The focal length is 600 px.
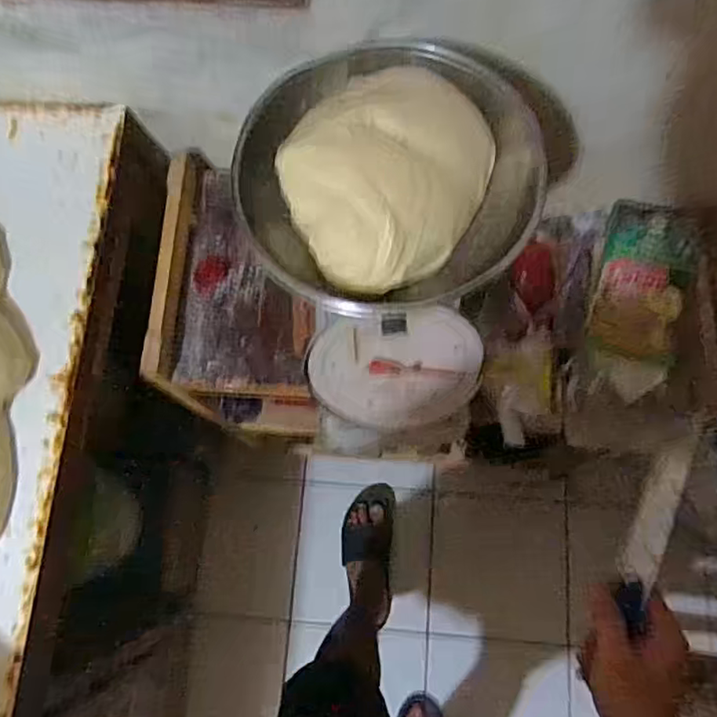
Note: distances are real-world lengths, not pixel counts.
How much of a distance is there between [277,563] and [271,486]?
0.557 feet

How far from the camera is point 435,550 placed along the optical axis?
4.396ft

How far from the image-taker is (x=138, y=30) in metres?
0.630

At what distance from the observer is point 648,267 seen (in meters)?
0.792

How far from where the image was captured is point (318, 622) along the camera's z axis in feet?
4.329

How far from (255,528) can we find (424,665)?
465mm

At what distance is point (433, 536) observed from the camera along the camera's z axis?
134.4cm

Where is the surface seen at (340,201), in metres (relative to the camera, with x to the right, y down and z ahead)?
(-0.014, -0.119, 0.454)

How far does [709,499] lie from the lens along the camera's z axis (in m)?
1.037

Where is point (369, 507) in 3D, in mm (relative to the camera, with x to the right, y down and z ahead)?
(23, 329, 1319)

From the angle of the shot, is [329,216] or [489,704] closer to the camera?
[329,216]

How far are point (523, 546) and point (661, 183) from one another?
32.80 inches

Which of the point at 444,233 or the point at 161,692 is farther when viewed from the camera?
the point at 161,692

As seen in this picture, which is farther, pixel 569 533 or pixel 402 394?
pixel 569 533

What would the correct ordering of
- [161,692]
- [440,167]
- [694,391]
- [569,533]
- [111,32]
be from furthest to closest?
[569,533], [161,692], [694,391], [111,32], [440,167]

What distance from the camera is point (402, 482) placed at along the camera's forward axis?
1.362 m

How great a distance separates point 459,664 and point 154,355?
98.2 centimetres

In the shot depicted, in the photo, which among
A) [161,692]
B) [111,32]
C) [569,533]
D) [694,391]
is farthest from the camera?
[569,533]

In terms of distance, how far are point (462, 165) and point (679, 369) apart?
505 millimetres

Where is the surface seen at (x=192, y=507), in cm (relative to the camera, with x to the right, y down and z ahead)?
(-35.5, 31.8, 127.6)

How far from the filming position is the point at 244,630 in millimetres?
1282

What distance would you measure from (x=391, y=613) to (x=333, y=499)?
27.6cm

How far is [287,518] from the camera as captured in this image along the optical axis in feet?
4.467
